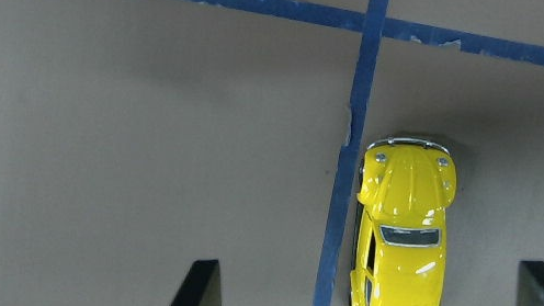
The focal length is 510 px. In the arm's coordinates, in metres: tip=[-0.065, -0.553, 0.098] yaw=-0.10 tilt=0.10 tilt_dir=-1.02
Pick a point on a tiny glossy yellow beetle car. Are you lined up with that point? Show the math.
Tiny glossy yellow beetle car: pixel (407, 172)
Where the gripper would land: (339, 167)
Gap right in the image: about 0.029 m
Gap up in the image: about 0.007 m
Image right, in the arm's axes = (cos(yaw), sin(yaw)) = (cos(-0.10), sin(-0.10)) = (0.995, -0.100)
Image up, in the arm's axes = (-sin(yaw), cos(yaw)) = (0.100, 0.995)
Move = gap right * image right + gap up * image up = 0.029 * (0.995, -0.100) + 0.007 * (0.100, 0.995) = (0.030, 0.004) m
Target = tip + move = (-0.065, -0.553) + (0.030, 0.004) = (-0.035, -0.549) m
Distance to move = sqrt(0.030^2 + 0.004^2) = 0.030 m
Lined up (within 0.02 m)? 0.030 >= 0.02, so no
